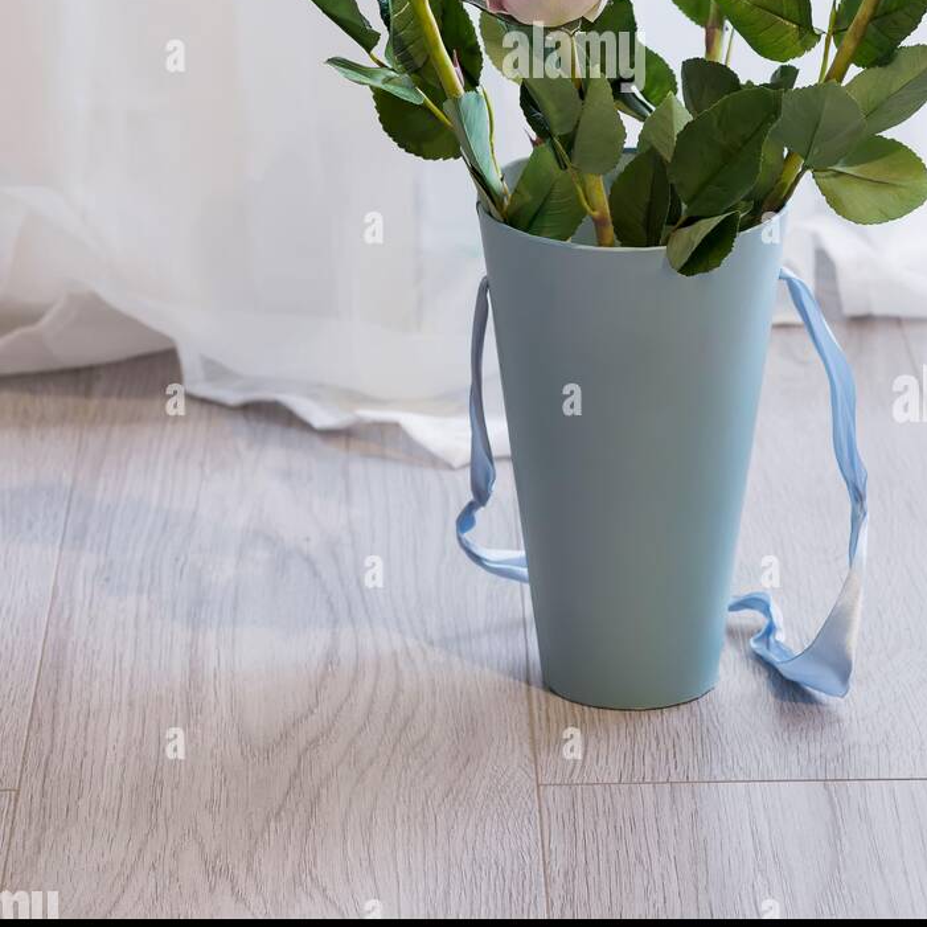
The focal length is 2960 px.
Query: how long the serrated leaf @ (722, 151) is in centimeters? Just the number.
Result: 5.3
Query: Let me know the depth of the green stem @ (850, 40). [centimeters] Just the number.
Result: 109.8
